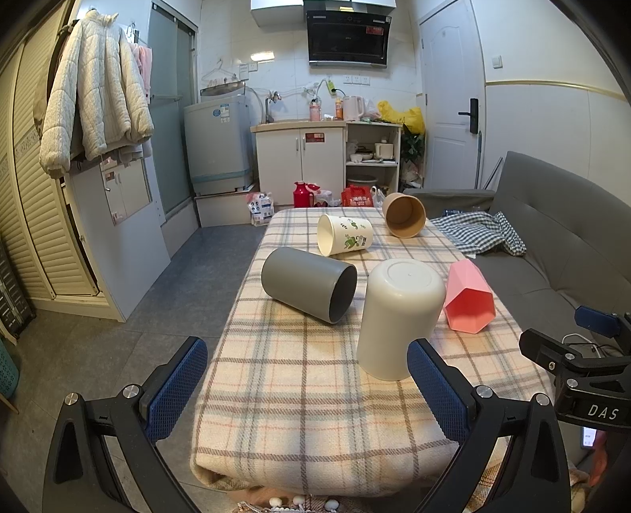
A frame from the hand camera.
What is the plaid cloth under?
Several cups or cup-like containers.
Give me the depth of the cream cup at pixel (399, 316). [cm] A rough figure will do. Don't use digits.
Seventeen centimetres.
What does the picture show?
A room with several cup-like containers on a table covered in plaid cloth, a grey sofa to the right, a kitchen counter behind and black gripper jaws in the foreground.
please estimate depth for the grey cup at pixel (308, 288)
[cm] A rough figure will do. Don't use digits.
Twenty-six centimetres.
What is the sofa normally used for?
It is used for sitting or lounging on.
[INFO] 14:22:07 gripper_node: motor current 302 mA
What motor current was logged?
302 mA
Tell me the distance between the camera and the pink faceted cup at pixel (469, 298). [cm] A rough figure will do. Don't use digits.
Twenty-four centimetres.
